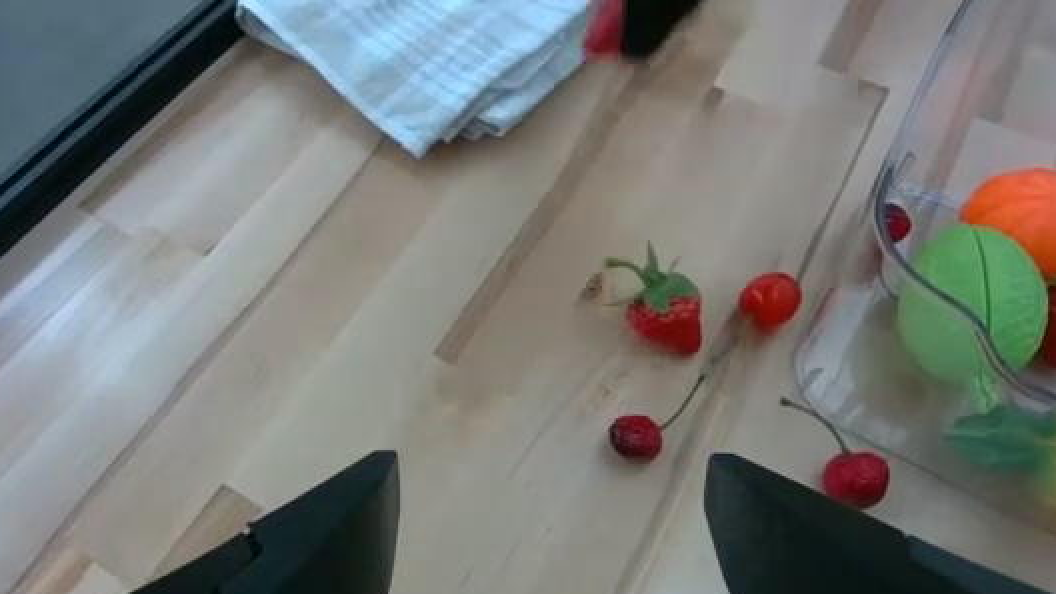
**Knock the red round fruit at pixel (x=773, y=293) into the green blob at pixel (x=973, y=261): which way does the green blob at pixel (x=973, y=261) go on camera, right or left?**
right

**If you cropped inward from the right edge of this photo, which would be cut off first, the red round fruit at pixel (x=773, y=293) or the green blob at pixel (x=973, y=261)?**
the green blob

